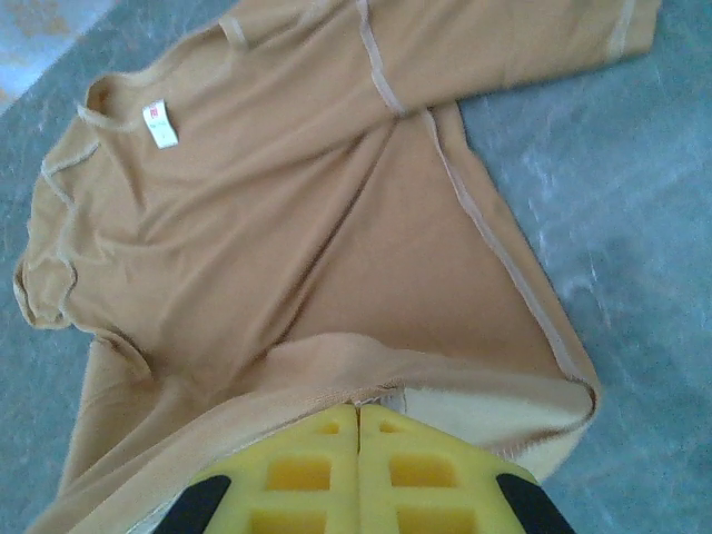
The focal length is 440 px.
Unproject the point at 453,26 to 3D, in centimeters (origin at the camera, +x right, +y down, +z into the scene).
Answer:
(5.6, -14.3, 26.1)

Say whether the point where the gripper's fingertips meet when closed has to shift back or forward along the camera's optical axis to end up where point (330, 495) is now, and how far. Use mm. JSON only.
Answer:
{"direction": "back", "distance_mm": 35}

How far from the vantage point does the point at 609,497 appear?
22.3cm

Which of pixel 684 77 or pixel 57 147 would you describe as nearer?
pixel 684 77

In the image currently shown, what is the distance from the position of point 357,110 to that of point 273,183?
0.085m

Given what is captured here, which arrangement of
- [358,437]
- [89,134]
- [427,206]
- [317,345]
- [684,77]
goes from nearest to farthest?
[358,437]
[684,77]
[427,206]
[317,345]
[89,134]

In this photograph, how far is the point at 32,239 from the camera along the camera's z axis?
1.627 ft

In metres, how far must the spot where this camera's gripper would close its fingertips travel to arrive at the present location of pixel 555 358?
0.176

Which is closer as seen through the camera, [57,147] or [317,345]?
[317,345]

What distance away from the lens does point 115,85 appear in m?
0.419

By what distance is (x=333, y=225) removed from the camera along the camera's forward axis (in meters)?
0.302

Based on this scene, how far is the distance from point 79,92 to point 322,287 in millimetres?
365

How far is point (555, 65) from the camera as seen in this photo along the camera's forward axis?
0.233 m

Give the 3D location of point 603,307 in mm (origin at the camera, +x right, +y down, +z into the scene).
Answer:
(126, 23, 224)

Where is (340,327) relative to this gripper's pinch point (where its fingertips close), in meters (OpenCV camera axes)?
(-0.014, 0.009, 0.207)

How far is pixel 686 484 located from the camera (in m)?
0.207

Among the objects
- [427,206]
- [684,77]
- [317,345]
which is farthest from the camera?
[317,345]

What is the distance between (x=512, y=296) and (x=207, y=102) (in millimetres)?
288

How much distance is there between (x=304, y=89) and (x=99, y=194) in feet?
0.859

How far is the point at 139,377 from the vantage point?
0.380m

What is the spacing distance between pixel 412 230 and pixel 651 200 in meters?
0.128

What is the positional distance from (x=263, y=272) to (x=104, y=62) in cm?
29.5

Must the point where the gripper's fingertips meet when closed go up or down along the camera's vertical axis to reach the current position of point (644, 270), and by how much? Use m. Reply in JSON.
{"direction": "up", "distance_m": 0.031}

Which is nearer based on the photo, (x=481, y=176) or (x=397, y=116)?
(x=481, y=176)

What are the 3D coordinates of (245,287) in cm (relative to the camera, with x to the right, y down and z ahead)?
(-9.1, 1.9, 34.2)

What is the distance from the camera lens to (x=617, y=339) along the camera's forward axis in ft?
0.724

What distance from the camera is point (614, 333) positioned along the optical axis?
22.1cm
